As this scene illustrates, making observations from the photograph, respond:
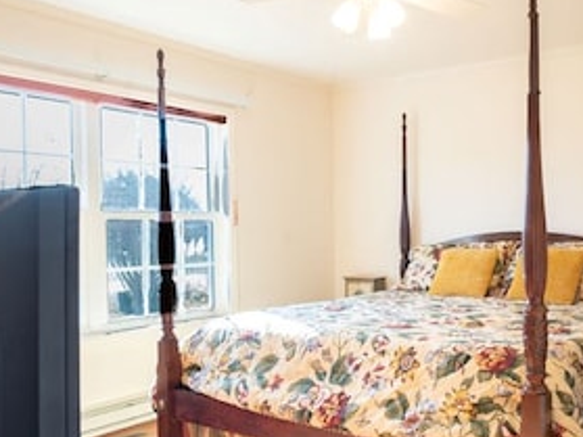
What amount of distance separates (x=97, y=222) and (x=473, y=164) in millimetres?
2513

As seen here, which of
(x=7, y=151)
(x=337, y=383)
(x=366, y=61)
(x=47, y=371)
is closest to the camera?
(x=47, y=371)

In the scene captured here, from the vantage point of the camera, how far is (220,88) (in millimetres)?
4450

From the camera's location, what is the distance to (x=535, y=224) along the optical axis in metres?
2.03

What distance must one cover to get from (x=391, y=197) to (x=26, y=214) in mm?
4480

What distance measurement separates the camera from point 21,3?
358 centimetres

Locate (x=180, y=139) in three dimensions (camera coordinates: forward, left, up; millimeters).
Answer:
(4386, 689, 519)

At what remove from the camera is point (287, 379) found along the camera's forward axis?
8.67 ft

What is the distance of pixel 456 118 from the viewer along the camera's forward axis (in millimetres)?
4564

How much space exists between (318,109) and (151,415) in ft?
8.67

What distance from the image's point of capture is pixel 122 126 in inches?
161

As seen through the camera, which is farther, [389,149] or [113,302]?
[389,149]

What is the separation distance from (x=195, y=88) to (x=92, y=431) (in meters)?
2.15

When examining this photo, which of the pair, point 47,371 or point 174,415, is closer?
point 47,371

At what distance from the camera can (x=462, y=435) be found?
6.70 feet

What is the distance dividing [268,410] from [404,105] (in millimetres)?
2983

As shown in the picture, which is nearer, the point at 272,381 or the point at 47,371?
the point at 47,371

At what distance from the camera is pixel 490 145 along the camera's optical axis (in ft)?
14.3

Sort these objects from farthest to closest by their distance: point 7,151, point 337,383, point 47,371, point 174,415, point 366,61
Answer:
point 366,61, point 7,151, point 174,415, point 337,383, point 47,371

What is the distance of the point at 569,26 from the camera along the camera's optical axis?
353 cm

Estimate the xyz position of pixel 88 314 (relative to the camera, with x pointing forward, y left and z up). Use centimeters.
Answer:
(389, 112, -56)

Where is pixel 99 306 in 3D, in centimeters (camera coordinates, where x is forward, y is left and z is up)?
(391, 107, -51)

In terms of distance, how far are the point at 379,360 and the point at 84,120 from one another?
93.9 inches
